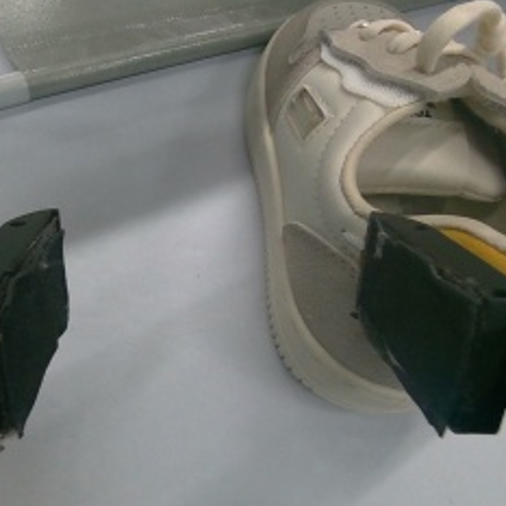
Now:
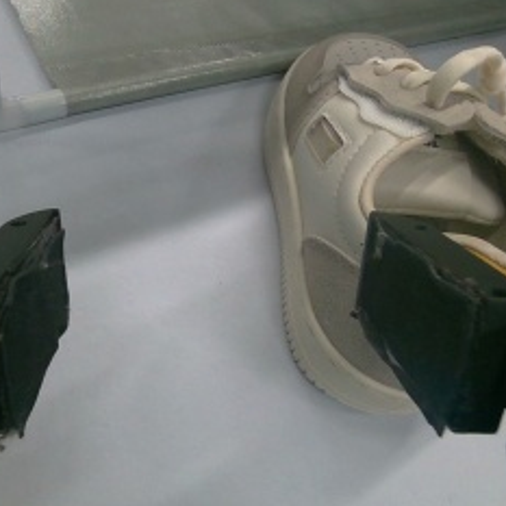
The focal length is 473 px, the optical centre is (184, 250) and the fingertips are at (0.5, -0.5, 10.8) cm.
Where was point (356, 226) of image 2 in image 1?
[337, 210]
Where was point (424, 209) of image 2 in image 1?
[417, 187]
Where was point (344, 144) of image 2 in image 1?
[325, 118]
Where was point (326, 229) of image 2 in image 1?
[307, 213]
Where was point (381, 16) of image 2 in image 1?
out of view
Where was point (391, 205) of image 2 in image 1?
[380, 184]
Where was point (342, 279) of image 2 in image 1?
[323, 269]
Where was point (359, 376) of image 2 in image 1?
[346, 374]
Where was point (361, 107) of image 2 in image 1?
[344, 76]
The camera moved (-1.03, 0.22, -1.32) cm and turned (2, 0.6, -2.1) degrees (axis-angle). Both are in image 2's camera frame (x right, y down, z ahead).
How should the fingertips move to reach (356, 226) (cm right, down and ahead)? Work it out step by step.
Same point in image 1: (337, 210)
Lens distortion: small
Corrected for the turn = (337, 210) rotated by (-2, -0.6, 2.1) degrees = (332, 232)
Shift in x = 332 - 356 = -24 px
Pixels from centre = 332 - 184 = 148 px
Depth = (focal length * move right - pixels from centre * move ahead) / shift = (473 * (-1.03) - 148 * (-1.32)) / (-24) = (-487.19 - (-195.36)) / (-24) = -291.83 / (-24) = 12.2 cm
Right of the camera = (x - centre x) * depth / focal length = (356 - 184) * 12.2 / 473 = 4.4 cm
Down from the camera = (y - centre y) * depth / focal length = (226 - 250) * 12.2 / 473 = -0.6 cm
Offset = (right, down, depth) - fingertips = (4.4, -0.6, 12.2) - (0.5, -0.5, 10.8) = (3.9, -0.1, 1.4) cm
Between the fingers? maybe
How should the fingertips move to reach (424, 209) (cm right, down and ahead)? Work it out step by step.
Same point in image 1: (417, 187)
Lens distortion: small
Corrected for the turn = (417, 187) rotated by (-2, -0.6, 2.1) degrees = (412, 212)
Shift in x = 412 - 424 = -12 px
Pixels from centre = 412 - 184 = 228 px
Depth = (focal length * move right - pixels from centre * move ahead) / shift = (473 * (-1.03) - 228 * (-1.32)) / (-12) = (-487.19 - (-300.96)) / (-12) = -186.23 / (-12) = 15.5 cm
Right of the camera = (x - centre x) * depth / focal length = (424 - 184) * 15.5 / 473 = 7.9 cm
Down from the camera = (y - centre y) * depth / focal length = (209 - 250) * 15.5 / 473 = -1.3 cm
Offset = (right, down, depth) - fingertips = (7.9, -1.3, 15.5) - (0.5, -0.5, 10.8) = (7.4, -0.8, 4.7) cm
Between the fingers? no
